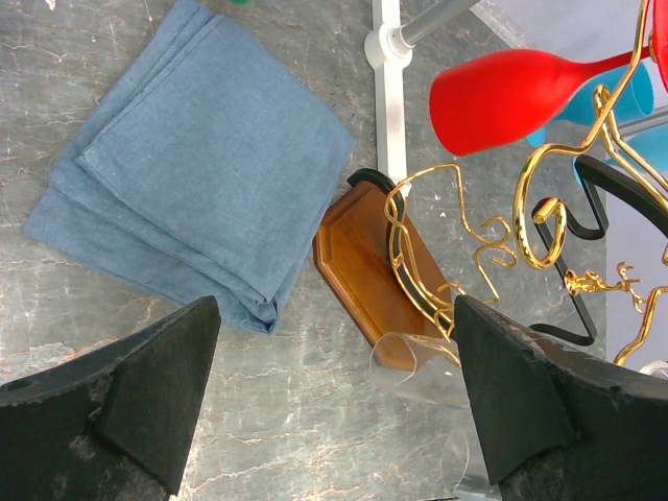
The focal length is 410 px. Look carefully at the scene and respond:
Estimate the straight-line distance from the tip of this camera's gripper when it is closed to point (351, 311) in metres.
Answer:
0.28

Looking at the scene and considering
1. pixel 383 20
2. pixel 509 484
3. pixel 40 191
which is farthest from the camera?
pixel 383 20

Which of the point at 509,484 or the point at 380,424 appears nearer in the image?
the point at 509,484

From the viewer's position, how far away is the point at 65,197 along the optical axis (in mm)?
290

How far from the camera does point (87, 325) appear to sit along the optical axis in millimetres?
297

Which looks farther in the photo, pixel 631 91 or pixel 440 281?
pixel 631 91

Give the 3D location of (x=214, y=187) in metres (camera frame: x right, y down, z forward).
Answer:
(-0.107, -0.053, 0.345)

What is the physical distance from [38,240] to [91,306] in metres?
0.06

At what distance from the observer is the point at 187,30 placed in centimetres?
34.9

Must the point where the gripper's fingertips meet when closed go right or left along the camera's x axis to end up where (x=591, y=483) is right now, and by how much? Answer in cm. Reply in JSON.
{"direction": "right", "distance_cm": 4.7}

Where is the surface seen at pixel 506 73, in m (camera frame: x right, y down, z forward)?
(0.127, -0.135, 0.309)

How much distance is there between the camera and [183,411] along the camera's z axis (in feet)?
0.38

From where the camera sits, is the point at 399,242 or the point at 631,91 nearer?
the point at 399,242

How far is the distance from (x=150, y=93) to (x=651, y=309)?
38.4cm

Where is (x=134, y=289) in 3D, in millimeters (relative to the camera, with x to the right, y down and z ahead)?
(-162, 31, 317)

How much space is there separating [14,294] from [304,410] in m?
0.25

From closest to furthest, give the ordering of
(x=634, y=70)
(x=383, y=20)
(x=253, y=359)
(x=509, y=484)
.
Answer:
(x=509, y=484), (x=634, y=70), (x=253, y=359), (x=383, y=20)

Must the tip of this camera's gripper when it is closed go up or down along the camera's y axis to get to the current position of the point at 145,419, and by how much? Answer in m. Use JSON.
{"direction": "down", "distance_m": 0.020}

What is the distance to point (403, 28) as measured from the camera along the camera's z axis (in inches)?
18.32

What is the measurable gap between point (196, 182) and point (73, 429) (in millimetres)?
292

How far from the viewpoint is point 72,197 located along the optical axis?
0.28 m

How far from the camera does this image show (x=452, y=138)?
0.36 meters

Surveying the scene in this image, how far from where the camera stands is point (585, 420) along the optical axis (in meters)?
0.07

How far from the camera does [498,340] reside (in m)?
0.11

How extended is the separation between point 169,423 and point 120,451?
0.02m

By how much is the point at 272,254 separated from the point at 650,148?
0.69 metres

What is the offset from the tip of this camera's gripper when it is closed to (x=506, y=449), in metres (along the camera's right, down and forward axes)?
(0.045, 0.032, -0.047)
